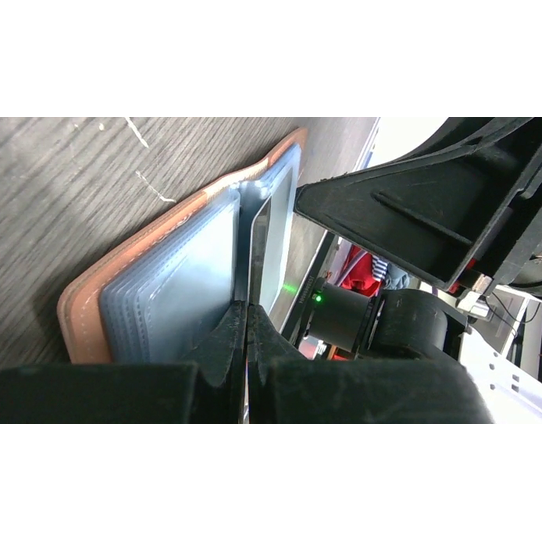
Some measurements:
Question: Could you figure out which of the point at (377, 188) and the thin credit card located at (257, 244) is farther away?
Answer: the point at (377, 188)

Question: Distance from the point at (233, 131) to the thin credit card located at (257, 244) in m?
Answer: about 0.044 m

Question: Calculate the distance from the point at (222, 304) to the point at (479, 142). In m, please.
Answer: about 0.129 m

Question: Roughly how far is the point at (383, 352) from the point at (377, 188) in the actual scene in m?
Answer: about 0.204 m

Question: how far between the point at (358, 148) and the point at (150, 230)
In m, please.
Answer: about 0.365 m

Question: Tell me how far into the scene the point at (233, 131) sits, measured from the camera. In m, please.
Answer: about 0.116 m

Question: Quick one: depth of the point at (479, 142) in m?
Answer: about 0.149 m

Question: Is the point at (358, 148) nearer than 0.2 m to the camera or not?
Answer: no

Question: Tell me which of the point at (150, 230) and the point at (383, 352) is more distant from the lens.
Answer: the point at (383, 352)

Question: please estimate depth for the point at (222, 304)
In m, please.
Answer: about 0.128 m

